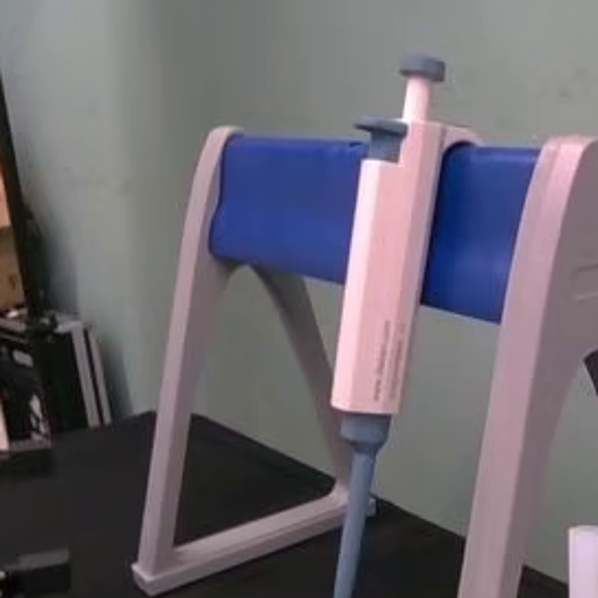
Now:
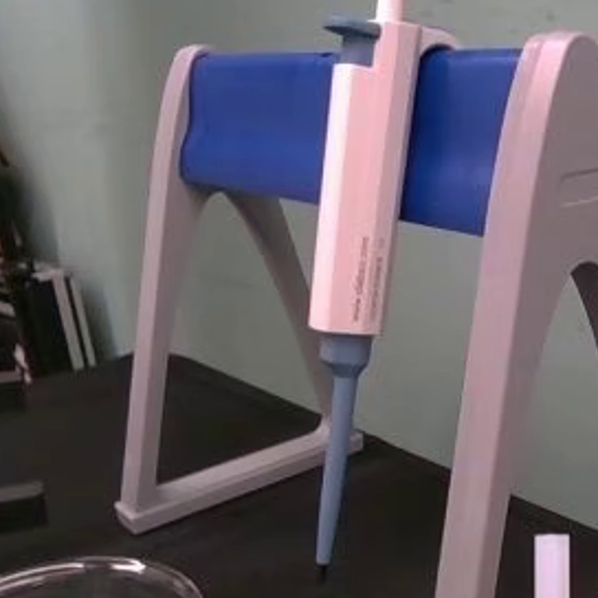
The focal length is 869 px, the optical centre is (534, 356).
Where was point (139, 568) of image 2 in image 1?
out of view
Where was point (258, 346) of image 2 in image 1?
[271, 402]
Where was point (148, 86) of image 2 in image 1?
[173, 148]
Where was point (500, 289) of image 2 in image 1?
[515, 376]
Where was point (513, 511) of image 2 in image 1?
[524, 582]
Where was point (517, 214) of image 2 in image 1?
[533, 306]
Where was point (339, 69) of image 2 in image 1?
[367, 165]
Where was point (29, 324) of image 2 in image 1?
[48, 377]
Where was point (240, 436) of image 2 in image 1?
[255, 498]
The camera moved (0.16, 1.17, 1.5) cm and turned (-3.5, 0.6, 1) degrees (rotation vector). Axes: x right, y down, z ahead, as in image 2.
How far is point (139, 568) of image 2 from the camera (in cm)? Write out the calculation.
In image 1: out of view, so can't triangulate
Estimated depth ≈ 26.8 cm
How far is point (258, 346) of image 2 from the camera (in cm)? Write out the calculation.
In image 1: (271, 402)
Lens distortion: small
Corrected for the turn = (271, 402) rotated by (3.5, -0.6, -1) degrees = (262, 354)
Disparity in y = 354 - 346 = 8 px, too small to triangulate
Estimated depth ≈ 126.4 cm
